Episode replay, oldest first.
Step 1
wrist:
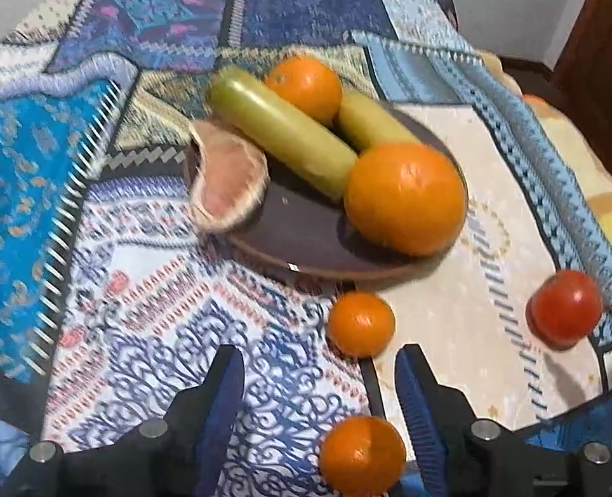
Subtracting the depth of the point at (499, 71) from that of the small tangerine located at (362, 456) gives -0.32 m.
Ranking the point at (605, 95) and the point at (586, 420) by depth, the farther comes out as the point at (605, 95).
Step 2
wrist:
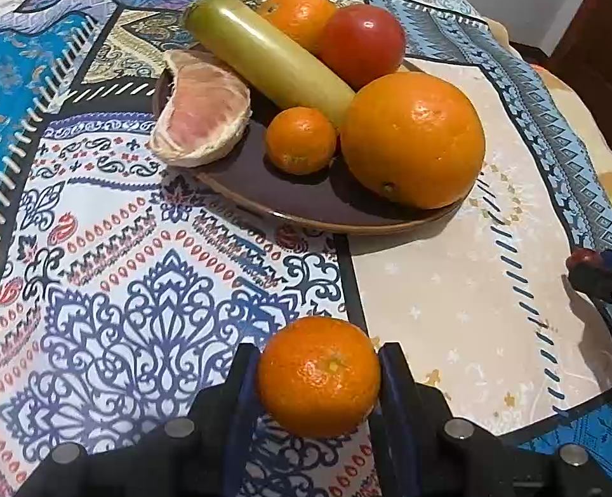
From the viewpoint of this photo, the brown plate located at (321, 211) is 0.17 m away.
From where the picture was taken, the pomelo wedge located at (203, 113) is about 0.17 m away.
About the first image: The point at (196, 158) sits 0.24 m from the camera.
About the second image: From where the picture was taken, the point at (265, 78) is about 0.19 m away.
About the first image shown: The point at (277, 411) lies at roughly 0.17 m from the camera.
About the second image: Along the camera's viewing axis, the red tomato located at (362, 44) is 0.18 m out.
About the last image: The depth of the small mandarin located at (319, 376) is 0.10 m.
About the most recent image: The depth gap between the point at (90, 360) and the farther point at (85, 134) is 0.05 m.
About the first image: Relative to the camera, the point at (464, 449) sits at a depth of 0.07 m.
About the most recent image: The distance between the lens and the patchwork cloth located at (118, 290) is 0.15 m.
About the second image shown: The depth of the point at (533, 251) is 0.21 m.
